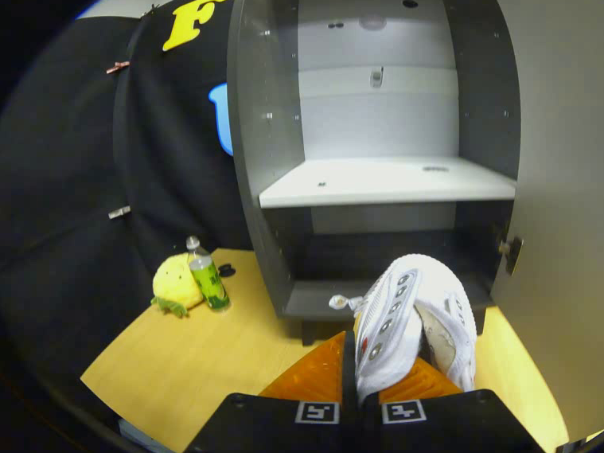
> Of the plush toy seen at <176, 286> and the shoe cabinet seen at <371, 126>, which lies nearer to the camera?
the shoe cabinet
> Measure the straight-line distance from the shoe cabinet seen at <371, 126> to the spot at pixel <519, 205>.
about 34.2 centimeters
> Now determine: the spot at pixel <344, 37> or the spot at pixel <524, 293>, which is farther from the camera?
the spot at pixel <344, 37>
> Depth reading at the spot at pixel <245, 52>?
about 24.5 centimeters
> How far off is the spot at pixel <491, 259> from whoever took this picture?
about 35.5 centimeters
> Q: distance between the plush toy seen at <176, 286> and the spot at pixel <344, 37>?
about 73.7 centimeters
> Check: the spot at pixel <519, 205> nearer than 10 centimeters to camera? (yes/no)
no
